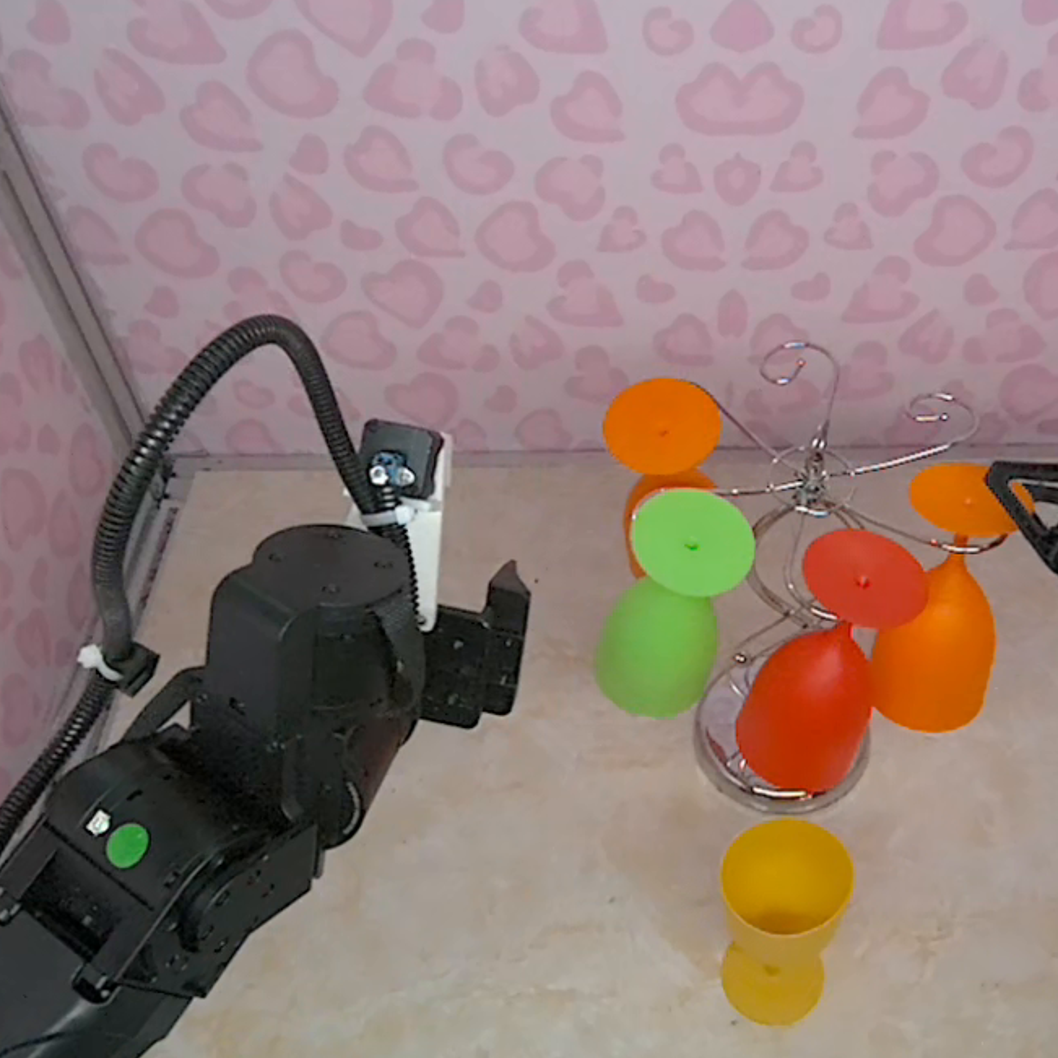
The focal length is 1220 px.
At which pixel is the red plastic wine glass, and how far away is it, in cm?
(806, 698), 76.5 cm
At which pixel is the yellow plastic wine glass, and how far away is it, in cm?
(789, 881), 82.0 cm
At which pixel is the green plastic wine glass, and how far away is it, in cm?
(655, 637), 79.4 cm
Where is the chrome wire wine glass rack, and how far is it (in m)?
(811, 496), 0.774 m
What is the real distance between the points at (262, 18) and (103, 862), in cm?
73.0
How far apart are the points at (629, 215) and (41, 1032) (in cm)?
82.5
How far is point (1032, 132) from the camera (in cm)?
100.3
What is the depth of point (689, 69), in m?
0.958
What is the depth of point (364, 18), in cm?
92.7
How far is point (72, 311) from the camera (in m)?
1.090
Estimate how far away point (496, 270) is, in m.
1.097
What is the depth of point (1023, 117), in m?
0.996
